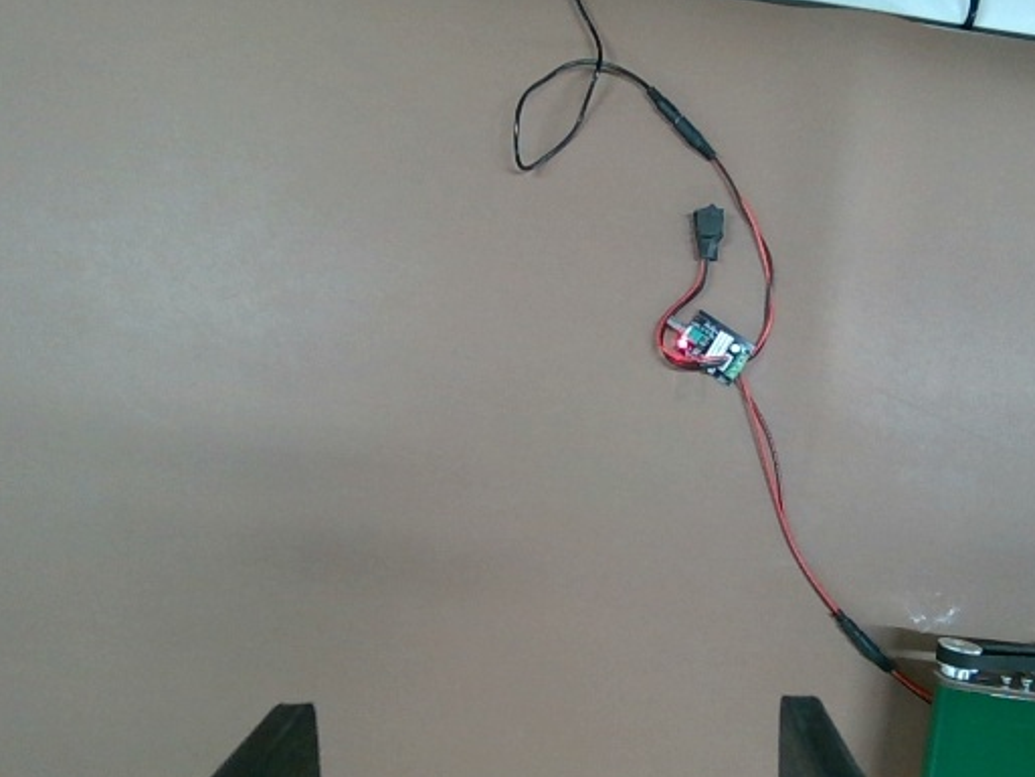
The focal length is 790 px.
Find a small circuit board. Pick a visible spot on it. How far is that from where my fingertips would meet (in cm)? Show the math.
Where the fingertips would meet: at (553, 718), depth ≈ 16.4 cm
Small circuit board: at (706, 340), depth ≈ 56.6 cm
Ahead = object depth − fingertip depth = 56.6 − 16.4 = 40.2 cm
Right of the fingertips ≈ 8.5 cm
Down from the fingertips ≈ -12.1 cm
Distance = √(ahead² + right² + down²) = √(40.2² + 8.5² + (-12.1)²) = 42.8 cm
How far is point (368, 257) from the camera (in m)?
0.576
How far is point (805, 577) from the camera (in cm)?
58.1
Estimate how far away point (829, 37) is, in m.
0.566
